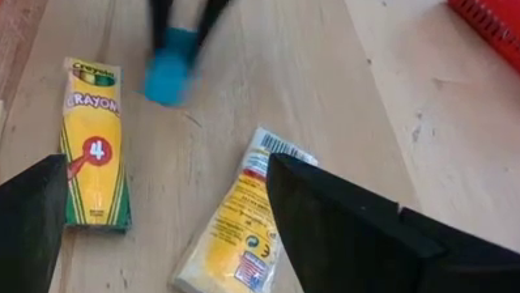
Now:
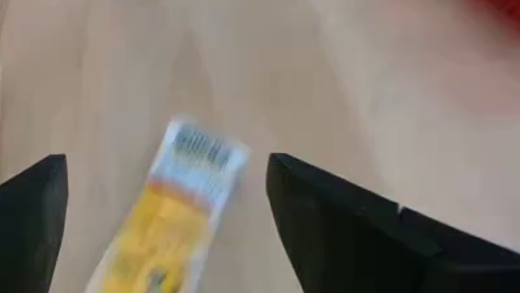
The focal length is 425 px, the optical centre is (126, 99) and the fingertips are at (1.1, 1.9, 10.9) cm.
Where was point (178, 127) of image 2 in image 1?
[264, 133]
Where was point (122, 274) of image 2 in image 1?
[224, 237]
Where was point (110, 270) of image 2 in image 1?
[214, 233]
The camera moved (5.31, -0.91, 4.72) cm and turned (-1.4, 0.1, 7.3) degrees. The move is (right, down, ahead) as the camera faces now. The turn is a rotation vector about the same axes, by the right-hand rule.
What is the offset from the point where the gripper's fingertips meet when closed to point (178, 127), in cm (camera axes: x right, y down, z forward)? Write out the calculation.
Match in image 1: (264, 133)
Lens distortion: small
With the camera's turn undone = (264, 133) rotated by (1.4, -0.1, -7.3) degrees = (266, 105)
Parallax in x = 266 - 178 = 88 px
Pixels from centre = 266 - 126 = 140 px
Depth = (focal length * move right - pixels from centre * move ahead) / parallax = (425 * 5.31 - 140 * 4.72) / 88 = (2256.75 - 660.8) / 88 = 1595.95 / 88 = 18.1 cm
Right of the camera = (x - centre x) * depth / focal length = (178 - 126) * 18.1 / 425 = 2.2 cm
Down from the camera = (y - centre y) * depth / focal length = (127 - 99) * 18.1 / 425 = 1.2 cm
From the fingertips = (right, down, depth) - fingertips = (2.2, 1.2, 18.1) - (1.1, 1.9, 10.9) = (1.1, -0.7, 7.2) cm
Between the fingers? no
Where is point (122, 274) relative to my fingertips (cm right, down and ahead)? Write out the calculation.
Match in image 1: (224, 237)
Lens distortion: small
With the camera's turn undone = (224, 237) rotated by (1.4, -0.1, -7.3) degrees = (238, 212)
Parallax in x = 238 - 122 = 116 px
Pixels from centre = 238 - 126 = 112 px
Depth = (focal length * move right - pixels from centre * move ahead) / parallax = (425 * 5.31 - 112 * 4.72) / 116 = (2256.75 - 528.64) / 116 = 1728.11 / 116 = 14.9 cm
Right of the camera = (x - centre x) * depth / focal length = (122 - 126) * 14.9 / 425 = -0.1 cm
Down from the camera = (y - centre y) * depth / focal length = (274 - 99) * 14.9 / 425 = 6.1 cm
From the fingertips = (right, down, depth) - fingertips = (-0.1, 6.1, 14.9) - (1.1, 1.9, 10.9) = (-1.2, 4.2, 4.0) cm
Between the fingers? no
